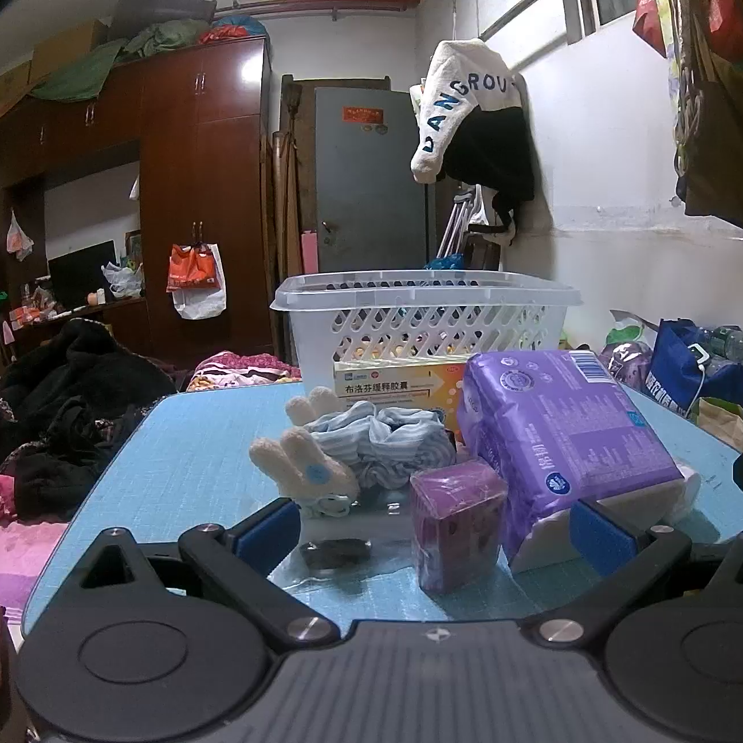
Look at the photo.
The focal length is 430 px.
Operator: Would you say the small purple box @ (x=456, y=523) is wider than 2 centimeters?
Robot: yes
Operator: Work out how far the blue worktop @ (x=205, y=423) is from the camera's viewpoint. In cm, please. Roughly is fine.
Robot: The depth is 39 centimeters.
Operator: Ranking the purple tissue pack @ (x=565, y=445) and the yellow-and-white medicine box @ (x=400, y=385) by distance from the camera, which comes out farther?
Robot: The yellow-and-white medicine box sits farther back.
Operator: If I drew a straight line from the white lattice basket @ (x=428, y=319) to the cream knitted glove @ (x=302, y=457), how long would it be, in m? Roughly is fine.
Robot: Approximately 0.17 meters.
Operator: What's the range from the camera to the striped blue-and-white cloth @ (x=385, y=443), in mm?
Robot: Around 240 millimeters.
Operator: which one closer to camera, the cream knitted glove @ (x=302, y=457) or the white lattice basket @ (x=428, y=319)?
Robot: The cream knitted glove is nearer.
